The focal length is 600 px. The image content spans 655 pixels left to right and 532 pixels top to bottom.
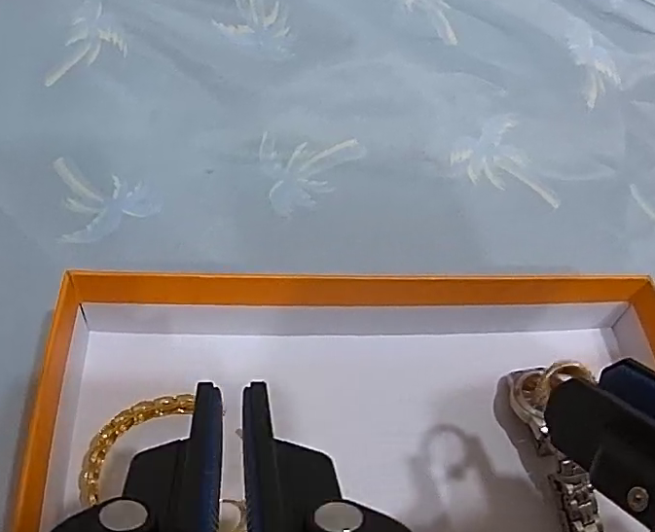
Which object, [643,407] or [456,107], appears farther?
[456,107]

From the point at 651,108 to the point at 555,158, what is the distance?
0.084m

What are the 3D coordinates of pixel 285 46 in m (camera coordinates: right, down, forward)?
(-0.017, -0.100, 0.260)

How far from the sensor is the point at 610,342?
0.216 meters

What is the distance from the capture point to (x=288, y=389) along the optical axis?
0.186m

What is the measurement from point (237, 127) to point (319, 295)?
99mm

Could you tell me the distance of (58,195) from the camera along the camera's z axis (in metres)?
0.219

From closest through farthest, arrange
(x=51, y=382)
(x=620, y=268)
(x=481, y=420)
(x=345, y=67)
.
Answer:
(x=51, y=382) → (x=481, y=420) → (x=620, y=268) → (x=345, y=67)

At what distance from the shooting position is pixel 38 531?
0.129 meters

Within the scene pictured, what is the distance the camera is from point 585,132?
0.890 ft

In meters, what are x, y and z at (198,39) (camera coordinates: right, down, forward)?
(-0.058, -0.106, 0.260)

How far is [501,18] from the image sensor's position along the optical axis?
28.5 centimetres

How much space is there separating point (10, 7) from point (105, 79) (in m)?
0.085

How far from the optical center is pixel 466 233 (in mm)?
241

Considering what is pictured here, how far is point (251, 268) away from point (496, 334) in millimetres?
93

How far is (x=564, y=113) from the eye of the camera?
0.273 m

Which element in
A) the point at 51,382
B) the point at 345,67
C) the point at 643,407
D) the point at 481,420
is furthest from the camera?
the point at 345,67

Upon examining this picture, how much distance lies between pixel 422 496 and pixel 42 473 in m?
0.110

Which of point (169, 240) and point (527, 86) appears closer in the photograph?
point (169, 240)

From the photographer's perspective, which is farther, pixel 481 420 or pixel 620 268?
pixel 620 268

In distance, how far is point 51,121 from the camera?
23.6 centimetres

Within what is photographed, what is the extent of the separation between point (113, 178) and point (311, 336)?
0.104m

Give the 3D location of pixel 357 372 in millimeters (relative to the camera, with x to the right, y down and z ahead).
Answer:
(10, 35, 194)
